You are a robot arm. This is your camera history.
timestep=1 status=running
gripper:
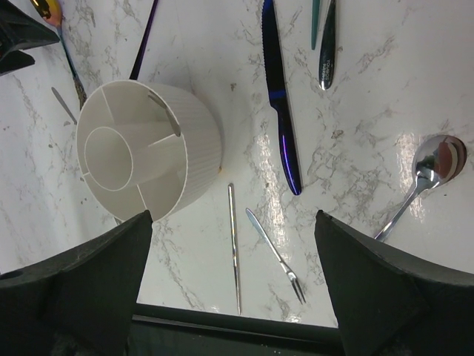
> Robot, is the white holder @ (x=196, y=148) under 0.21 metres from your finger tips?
Yes
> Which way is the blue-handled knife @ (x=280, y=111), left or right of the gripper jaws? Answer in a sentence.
Aligning the TCP with the blue-handled knife @ (x=280, y=111) requires a shift to the right.
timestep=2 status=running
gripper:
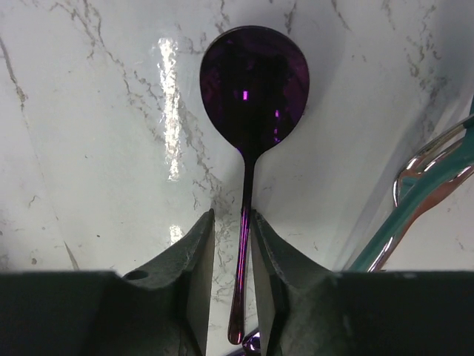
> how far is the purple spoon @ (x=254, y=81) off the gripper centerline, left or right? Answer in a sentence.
Laterally, the purple spoon @ (x=254, y=81) lies away from the gripper tips by 0.009 metres right.
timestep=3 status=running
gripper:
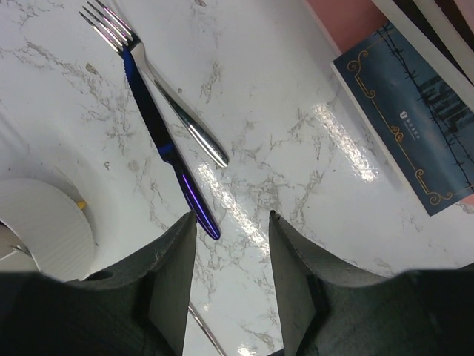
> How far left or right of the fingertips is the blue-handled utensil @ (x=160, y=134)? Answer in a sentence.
The lateral move that lines the hand up with the blue-handled utensil @ (x=160, y=134) is 0.074 metres left.
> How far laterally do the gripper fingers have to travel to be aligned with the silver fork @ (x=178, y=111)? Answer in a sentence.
To be in line with the silver fork @ (x=178, y=111), the fingertips should slide 0.054 metres left.
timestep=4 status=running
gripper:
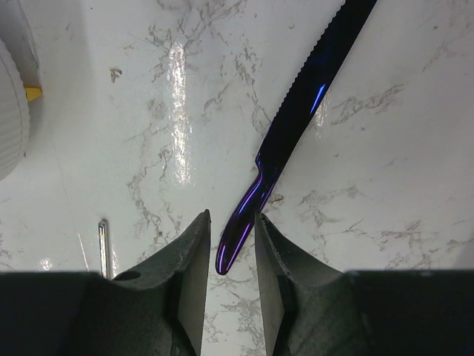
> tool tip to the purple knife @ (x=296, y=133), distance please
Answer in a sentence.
Distance from the claw tips to the purple knife @ (x=296, y=133) is estimated at 0.065 metres.
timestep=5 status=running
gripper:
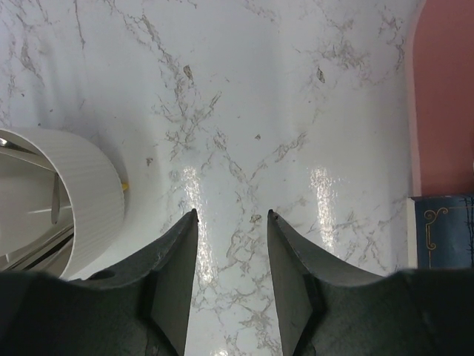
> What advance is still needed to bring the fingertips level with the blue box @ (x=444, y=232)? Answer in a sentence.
The blue box @ (x=444, y=232) lies ahead of the gripper tips, along the gripper axis, by 0.031 metres.
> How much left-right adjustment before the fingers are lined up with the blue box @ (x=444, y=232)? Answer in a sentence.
The lateral move that lines the hand up with the blue box @ (x=444, y=232) is 0.166 metres right.
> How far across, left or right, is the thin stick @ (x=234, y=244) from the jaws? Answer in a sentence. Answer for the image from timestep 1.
Measured sideways from the fingers, the position of the thin stick @ (x=234, y=244) is 0.001 metres right.
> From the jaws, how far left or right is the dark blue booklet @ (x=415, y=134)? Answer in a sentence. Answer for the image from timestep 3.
The horizontal offset in the image from the tool tip to the dark blue booklet @ (x=415, y=134) is 0.139 metres right.
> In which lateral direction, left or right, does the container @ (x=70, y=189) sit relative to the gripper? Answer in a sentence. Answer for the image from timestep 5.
To reach the container @ (x=70, y=189), the hand has to go left.
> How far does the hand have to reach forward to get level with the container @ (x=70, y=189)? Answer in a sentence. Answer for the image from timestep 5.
The fingertips would draw even with the container @ (x=70, y=189) after a forward move of 0.058 metres.
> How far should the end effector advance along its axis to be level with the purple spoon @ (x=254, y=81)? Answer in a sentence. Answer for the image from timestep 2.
The remaining forward travel before the fingers are even with the purple spoon @ (x=254, y=81) is 0.016 metres.
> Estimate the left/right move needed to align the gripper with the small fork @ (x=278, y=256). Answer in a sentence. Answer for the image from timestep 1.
Measured sideways from the fingers, the position of the small fork @ (x=278, y=256) is 0.055 metres right.
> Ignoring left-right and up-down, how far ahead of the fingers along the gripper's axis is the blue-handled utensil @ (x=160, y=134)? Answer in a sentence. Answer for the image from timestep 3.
The approach-axis offset between the TCP and the blue-handled utensil @ (x=160, y=134) is 0.147 metres.
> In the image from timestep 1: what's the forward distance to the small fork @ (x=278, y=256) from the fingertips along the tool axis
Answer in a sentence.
The remaining forward travel before the fingers are even with the small fork @ (x=278, y=256) is 0.077 metres.
